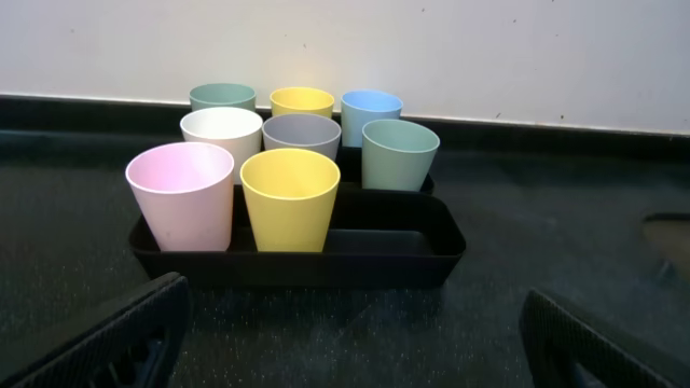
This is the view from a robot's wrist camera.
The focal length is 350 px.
What's the depth to the pink cup @ [181, 196]? (Unit: inches) Reply in plain English. I'd estimate 9.8 inches.
The pink cup @ [181, 196]: how wide? (Unit: inches) Reply in plain English. Roughly 2.8 inches.
